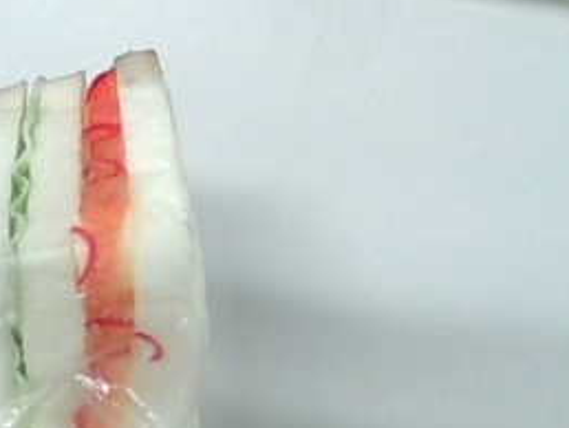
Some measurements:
Ranking the point at (5, 151) and the point at (484, 45) by distance from the camera, which comes out farther?
A: the point at (484, 45) B: the point at (5, 151)
A: the point at (484, 45)
For this image, determine the depth of the point at (420, 409).
A: 423 mm B: 259 mm C: 158 mm D: 692 mm
A: 423 mm
What's the camera's distance to the point at (250, 210)?
A: 396 mm B: 759 mm
A: 396 mm
depth of the point at (362, 87)
A: 59 mm B: 396 mm C: 111 mm D: 210 mm
B: 396 mm
Give me the direct distance from the point at (250, 210) to the point at (519, 195).
A: 213 mm B: 124 mm
B: 124 mm
